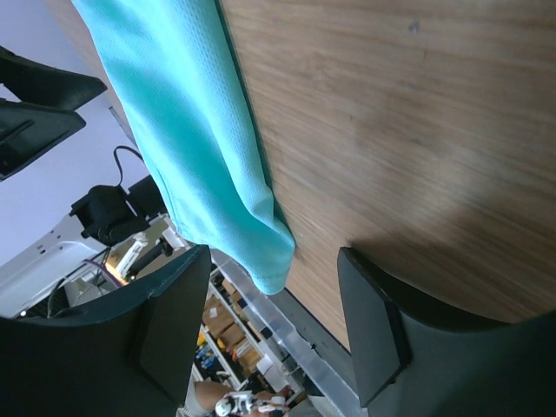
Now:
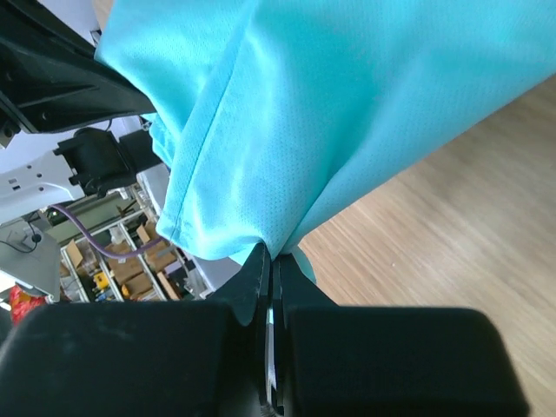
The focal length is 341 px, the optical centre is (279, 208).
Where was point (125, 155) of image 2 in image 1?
[134, 204]
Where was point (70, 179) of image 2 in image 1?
[82, 233]
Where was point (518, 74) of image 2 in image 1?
out of view
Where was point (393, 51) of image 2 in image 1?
out of view
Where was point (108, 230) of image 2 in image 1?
hidden
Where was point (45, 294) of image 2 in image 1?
hidden
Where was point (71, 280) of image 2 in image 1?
hidden
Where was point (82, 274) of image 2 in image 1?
hidden
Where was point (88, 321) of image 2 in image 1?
on the gripper
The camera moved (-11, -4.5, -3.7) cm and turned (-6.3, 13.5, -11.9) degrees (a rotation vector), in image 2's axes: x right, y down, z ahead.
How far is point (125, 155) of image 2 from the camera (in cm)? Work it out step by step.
In image 1: (134, 204)
Lens distortion: small
Without the rotation = (134, 204) rotated by (6.3, -13.5, 11.9) degrees = (33, 119)
Disparity in x = 33 − 125 = -92 px
Pixels from centre = 33 − 279 = -246 px
Depth = (focal length × move right − pixels from centre × move ahead) ÷ disparity = (341 × (-11) − (-246) × (-3.7)) ÷ (-92) = (-3751 − 910.2) ÷ (-92) = -4661.2 ÷ (-92) = 50.7 cm
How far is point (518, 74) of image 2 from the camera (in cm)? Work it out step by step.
In image 1: out of view, so can't triangulate
Depth by eye ≈ 11.2 cm
